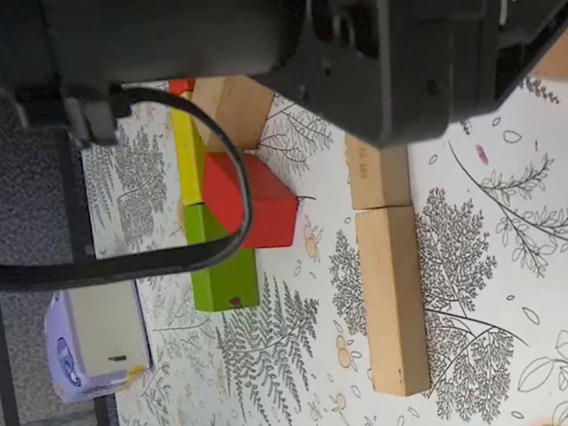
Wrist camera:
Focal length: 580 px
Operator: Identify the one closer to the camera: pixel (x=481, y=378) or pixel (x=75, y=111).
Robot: pixel (x=75, y=111)
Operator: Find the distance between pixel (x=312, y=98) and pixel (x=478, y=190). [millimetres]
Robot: approximately 110 millimeters
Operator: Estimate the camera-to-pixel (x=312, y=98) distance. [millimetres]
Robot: approximately 123 millimeters
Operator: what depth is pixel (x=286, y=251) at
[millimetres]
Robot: approximately 355 millimeters
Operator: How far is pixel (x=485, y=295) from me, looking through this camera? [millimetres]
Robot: approximately 209 millimeters
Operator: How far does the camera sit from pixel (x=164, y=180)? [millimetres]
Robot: approximately 543 millimeters
